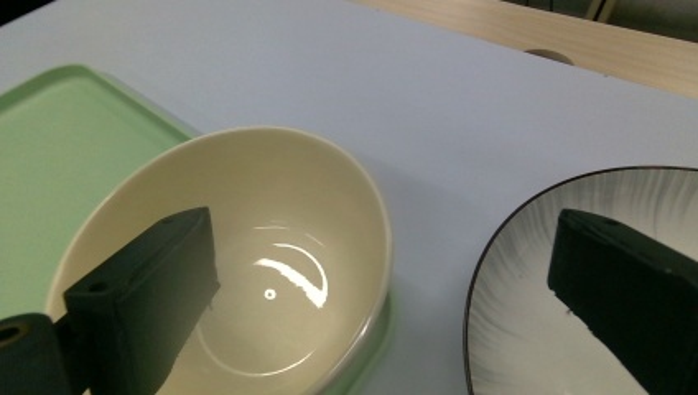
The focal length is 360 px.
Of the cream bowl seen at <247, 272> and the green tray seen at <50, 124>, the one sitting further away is the green tray.
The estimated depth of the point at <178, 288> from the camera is 7cm.
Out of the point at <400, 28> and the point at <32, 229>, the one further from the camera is the point at <400, 28>.
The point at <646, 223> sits 17cm from the camera.
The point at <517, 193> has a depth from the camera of 20cm.
